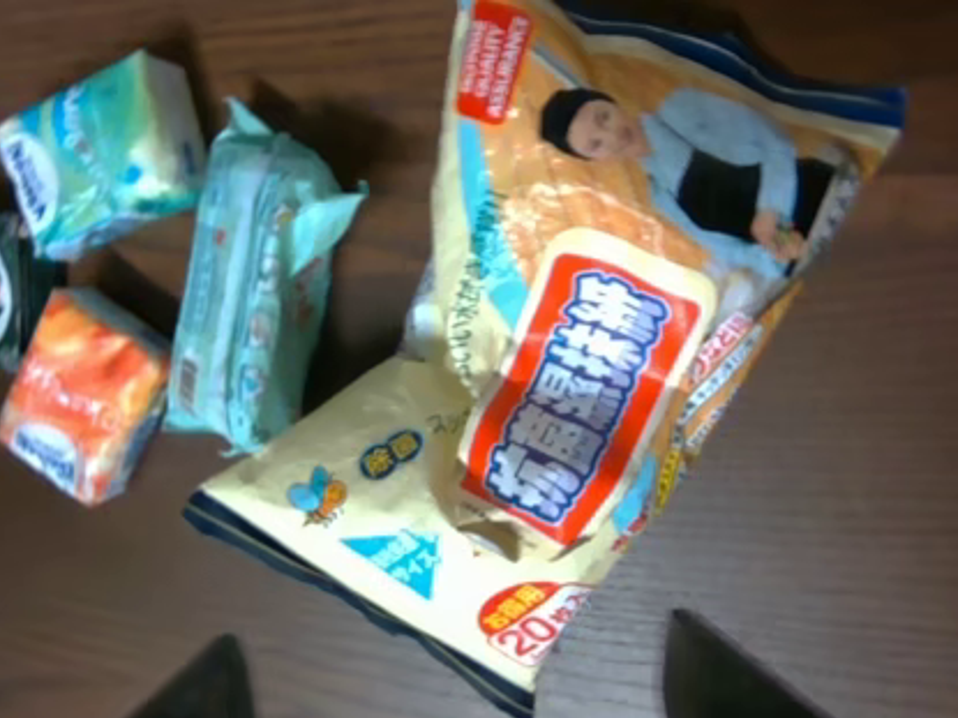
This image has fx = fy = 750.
Query: Which way, left or right, should the bag near <656, 169> be dragged across the image to reach the orange packet near <81, 412>?
Result: left
Query: If the teal packet near <275, 211> marks the destination, how far should the orange packet near <81, 412> travel left/right, up/down and forward/back as the camera sees it? (Unit: m)
Result: right 0.088, up 0.061 and back 0.062
Query: What depth direction, closer to the camera or farther from it, takes the bag near <656, 169> to the orange packet near <81, 412>?
Result: farther
Query: Which way in the image, up or down, should the robot move the bag near <656, 169> to put it at the orange packet near <81, 412>?
Result: down
